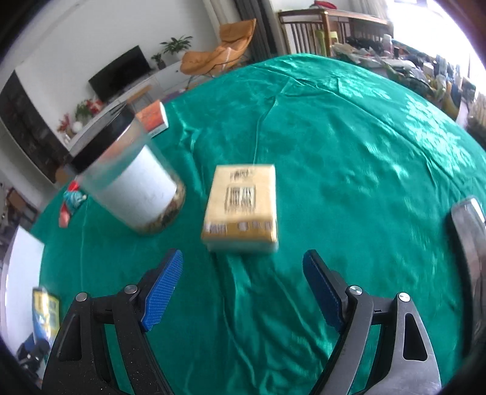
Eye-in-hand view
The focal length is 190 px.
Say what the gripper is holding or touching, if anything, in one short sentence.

The gripper is open and isn't holding anything.

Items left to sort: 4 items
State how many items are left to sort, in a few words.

4 items

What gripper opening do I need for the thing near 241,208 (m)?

0.053 m

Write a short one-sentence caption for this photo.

An open black gripper reaches over a green tabletop with a tan block and other items scattered around.

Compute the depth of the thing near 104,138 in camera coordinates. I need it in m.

0.106 m

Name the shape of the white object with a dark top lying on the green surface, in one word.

Cylinder

